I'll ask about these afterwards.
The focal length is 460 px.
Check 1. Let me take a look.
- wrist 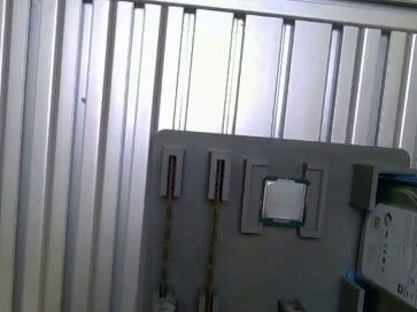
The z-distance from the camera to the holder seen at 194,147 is fourteen inches.
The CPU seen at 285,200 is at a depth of fourteen inches.
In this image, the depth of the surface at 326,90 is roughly fifteen inches.
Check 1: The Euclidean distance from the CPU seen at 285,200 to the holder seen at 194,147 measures three inches.
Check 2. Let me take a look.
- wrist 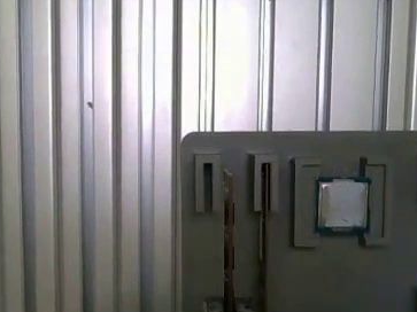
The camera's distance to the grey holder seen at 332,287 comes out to twelve inches.
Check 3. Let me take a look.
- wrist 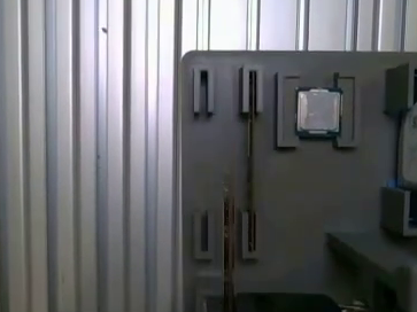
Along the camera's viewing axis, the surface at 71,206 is fourteen inches out.
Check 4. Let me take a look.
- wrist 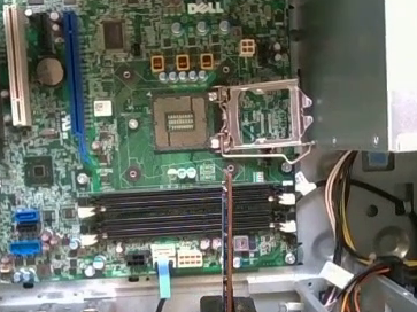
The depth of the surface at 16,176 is fourteen inches.
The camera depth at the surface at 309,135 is thirteen inches.
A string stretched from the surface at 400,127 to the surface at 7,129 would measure eleven inches.
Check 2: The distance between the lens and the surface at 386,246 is twelve inches.
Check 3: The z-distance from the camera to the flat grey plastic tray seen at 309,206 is fourteen inches.
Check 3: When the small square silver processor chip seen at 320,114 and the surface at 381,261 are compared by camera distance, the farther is the small square silver processor chip seen at 320,114.
